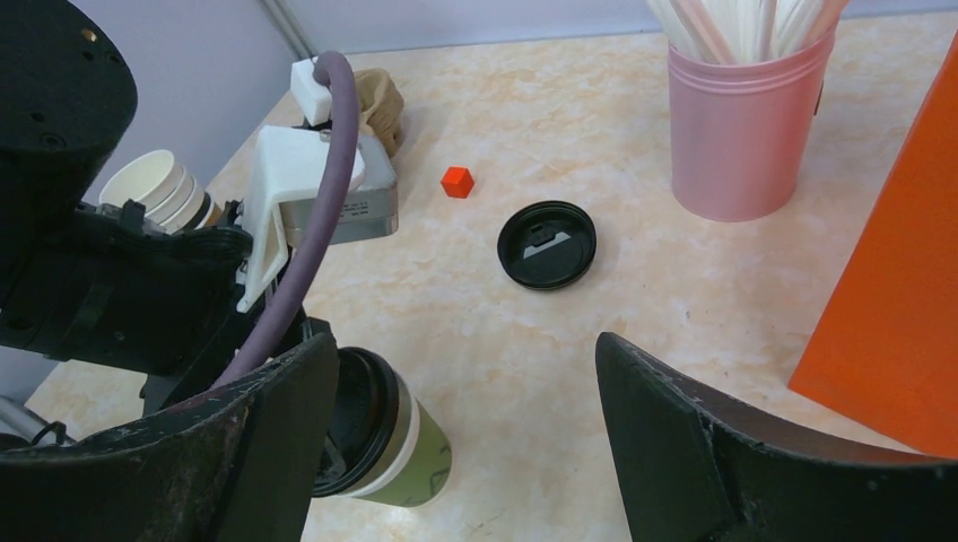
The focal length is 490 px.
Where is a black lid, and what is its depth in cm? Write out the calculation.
Location: (547, 237)
Opposite edges: (497, 245), (595, 245)
Size in pixels = 595 - 497 = 98 px
Physical size ≈ 9.2 cm
Depth = focal length · physical size / size in pixels = 490 · 9.2 / 98 = 46.0 cm
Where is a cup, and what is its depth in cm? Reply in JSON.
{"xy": [743, 106], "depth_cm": 34.2}
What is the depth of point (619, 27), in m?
0.67
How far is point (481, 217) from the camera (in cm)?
53.6
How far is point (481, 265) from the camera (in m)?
0.50
